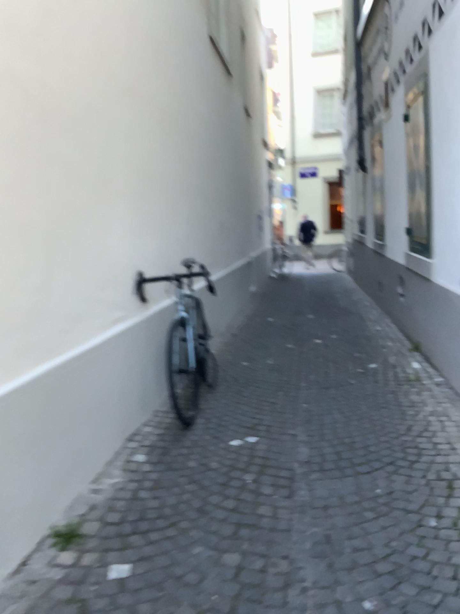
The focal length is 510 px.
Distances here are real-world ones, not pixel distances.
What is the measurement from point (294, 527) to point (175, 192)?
305 cm

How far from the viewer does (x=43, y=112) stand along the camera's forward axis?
226 centimetres

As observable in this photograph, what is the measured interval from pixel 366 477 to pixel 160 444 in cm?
119

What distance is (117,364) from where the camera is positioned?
2.99 metres

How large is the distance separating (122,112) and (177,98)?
4.83 feet

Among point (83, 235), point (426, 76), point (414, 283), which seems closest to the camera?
point (83, 235)

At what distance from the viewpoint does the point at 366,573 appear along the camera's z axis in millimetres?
1880

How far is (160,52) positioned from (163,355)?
2.37 meters

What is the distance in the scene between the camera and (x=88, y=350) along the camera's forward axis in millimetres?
2617

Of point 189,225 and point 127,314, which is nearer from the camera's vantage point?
point 127,314

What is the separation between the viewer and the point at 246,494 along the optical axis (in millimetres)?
2467

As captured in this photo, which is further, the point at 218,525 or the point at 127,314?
the point at 127,314

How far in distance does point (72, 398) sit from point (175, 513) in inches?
28.0

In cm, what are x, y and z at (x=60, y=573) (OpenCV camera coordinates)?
(-62, 100, 189)

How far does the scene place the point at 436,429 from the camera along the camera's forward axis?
10.0 ft

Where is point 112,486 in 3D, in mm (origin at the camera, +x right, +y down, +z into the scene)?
(-568, 910, 2508)

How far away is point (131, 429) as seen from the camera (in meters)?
3.17

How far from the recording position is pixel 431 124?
13.0 ft

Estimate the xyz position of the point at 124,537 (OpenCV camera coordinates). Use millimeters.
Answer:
(-431, 976, 2119)

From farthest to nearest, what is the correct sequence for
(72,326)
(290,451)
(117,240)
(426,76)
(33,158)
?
(426,76) → (117,240) → (290,451) → (72,326) → (33,158)

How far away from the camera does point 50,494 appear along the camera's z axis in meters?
2.19

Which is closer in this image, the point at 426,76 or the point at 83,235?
the point at 83,235

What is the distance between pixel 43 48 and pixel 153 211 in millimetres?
1659
